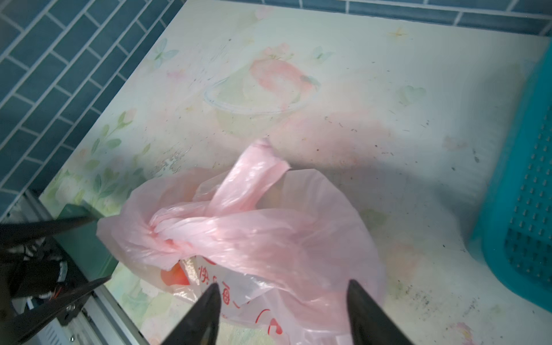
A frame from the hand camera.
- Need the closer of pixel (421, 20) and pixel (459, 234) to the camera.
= pixel (459, 234)
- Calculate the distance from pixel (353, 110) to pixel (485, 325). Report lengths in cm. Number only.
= 31.9
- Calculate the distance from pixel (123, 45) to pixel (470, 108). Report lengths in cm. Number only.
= 85.7
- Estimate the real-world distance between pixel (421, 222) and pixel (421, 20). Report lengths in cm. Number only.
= 38.3
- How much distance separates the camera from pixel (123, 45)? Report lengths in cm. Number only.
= 58.2
